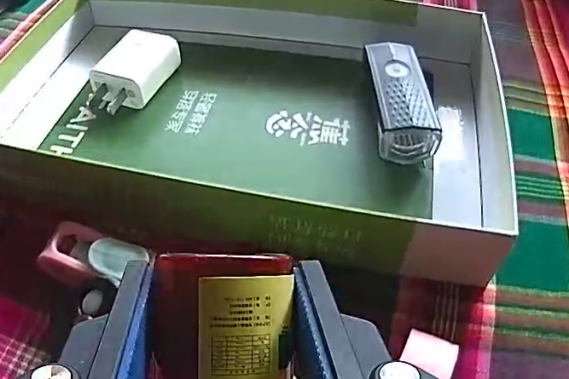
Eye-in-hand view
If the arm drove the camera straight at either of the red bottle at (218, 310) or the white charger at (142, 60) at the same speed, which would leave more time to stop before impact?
the white charger
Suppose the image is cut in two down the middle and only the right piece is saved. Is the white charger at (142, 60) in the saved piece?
no
